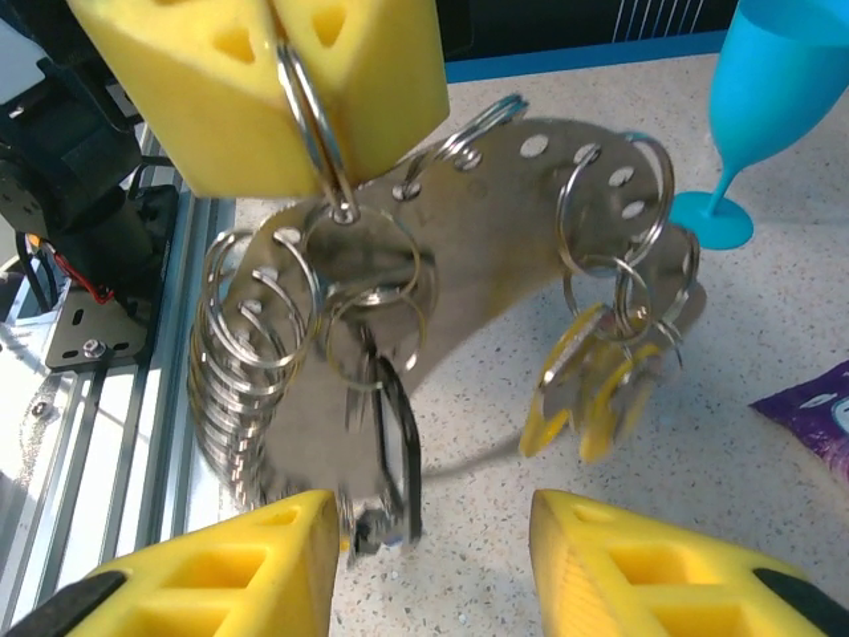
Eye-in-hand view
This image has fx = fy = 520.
Operator: Fingertips to the snack packet: how far, in cm? Just the number.
Robot: 32
